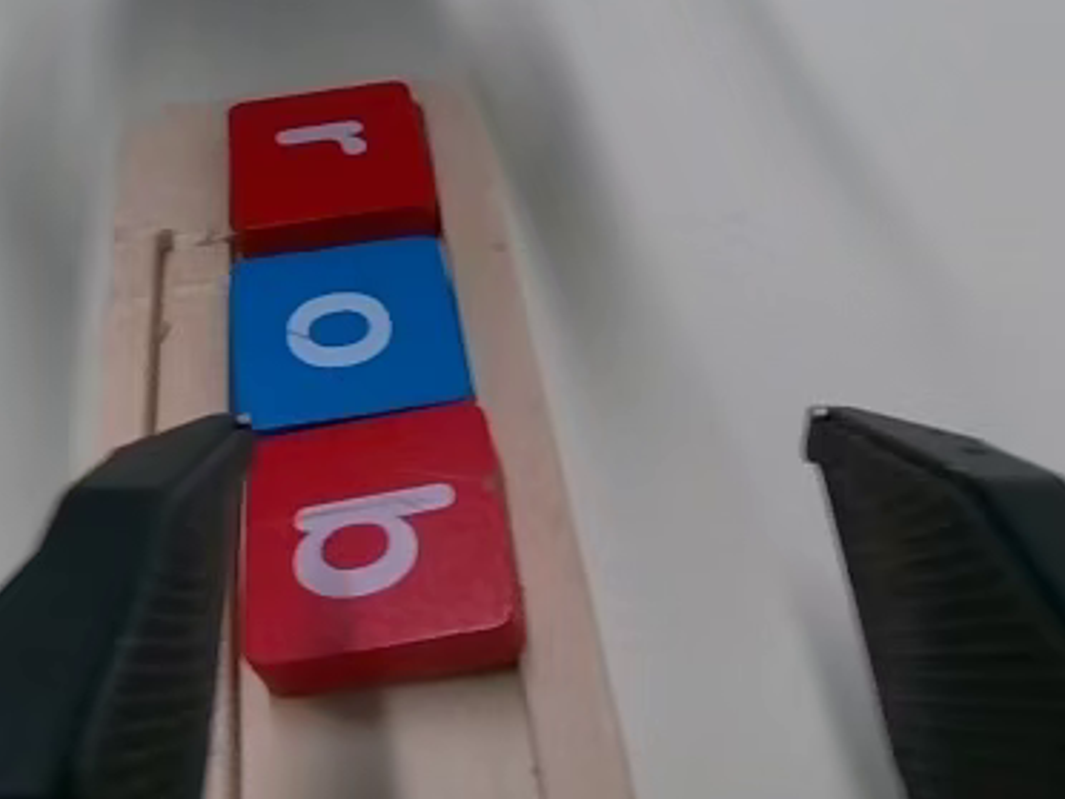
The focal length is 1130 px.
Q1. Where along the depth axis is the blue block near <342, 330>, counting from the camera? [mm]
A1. Roughly 154 mm from the viewpoint.

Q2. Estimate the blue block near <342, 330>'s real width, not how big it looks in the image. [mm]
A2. Roughly 31 mm.

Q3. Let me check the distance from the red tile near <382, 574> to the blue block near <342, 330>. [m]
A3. It comes to 0.038 m.

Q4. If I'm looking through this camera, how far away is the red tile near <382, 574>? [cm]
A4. 13.0 cm.

